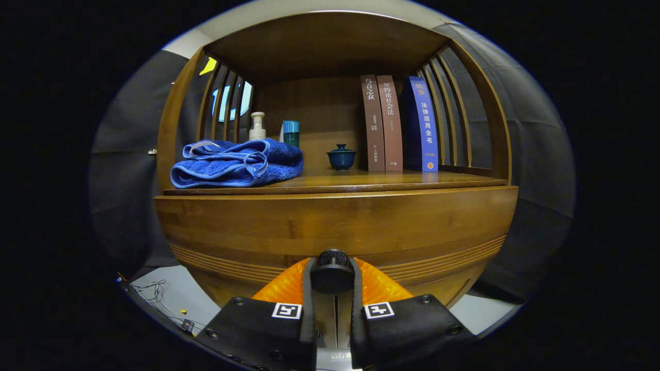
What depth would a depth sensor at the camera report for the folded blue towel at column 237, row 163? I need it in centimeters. approx. 17.3 centimeters
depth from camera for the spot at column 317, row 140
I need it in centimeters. approx. 47.4 centimeters
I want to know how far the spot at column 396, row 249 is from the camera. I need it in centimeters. approx. 15.5 centimeters
